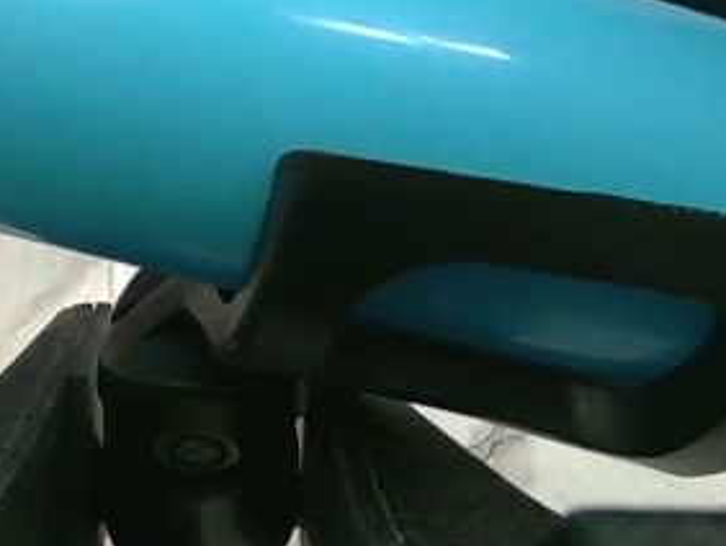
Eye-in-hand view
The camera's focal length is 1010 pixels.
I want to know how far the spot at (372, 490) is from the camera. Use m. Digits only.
0.083
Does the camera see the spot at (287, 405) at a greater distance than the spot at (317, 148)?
yes
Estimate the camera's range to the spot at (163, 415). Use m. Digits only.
0.100
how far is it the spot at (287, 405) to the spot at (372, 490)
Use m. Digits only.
0.029
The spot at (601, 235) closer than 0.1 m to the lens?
yes
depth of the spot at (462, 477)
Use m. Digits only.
0.086
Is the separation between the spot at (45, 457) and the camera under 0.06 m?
no
